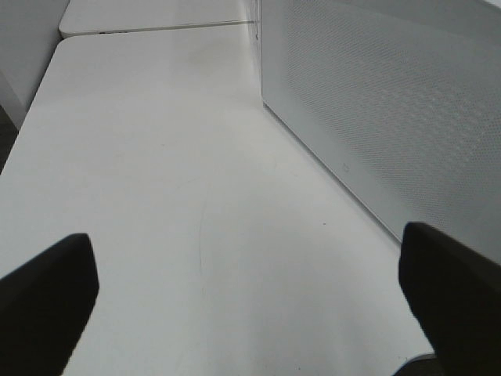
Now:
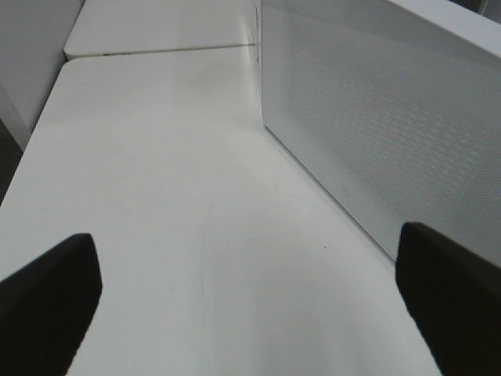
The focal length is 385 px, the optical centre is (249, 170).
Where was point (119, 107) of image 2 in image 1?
[116, 86]
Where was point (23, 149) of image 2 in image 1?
[18, 129]
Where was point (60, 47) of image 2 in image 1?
[55, 25]
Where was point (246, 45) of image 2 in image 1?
[245, 22]
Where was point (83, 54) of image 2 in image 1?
[79, 32]
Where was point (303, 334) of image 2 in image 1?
[301, 307]
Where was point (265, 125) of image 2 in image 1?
[265, 103]
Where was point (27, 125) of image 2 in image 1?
[22, 104]
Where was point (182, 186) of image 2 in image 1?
[179, 164]
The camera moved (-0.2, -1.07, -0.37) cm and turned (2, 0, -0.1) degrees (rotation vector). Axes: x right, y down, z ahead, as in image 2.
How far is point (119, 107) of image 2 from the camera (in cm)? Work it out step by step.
Same point in image 1: (116, 86)
Lens distortion: small
With the camera's turn undone = (116, 86) rotated by (-2, 0, 0.1) degrees = (117, 100)
Shift in y = 100 - 107 = -7 px, too small to triangulate
Depth ≈ 59.9 cm
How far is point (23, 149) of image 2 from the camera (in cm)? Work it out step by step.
Same point in image 1: (18, 129)
Lens distortion: small
With the camera's turn undone = (18, 129) rotated by (-2, 0, 0.1) degrees = (19, 142)
Shift in y = 142 - 149 = -7 px, too small to triangulate
Depth ≈ 59.6 cm
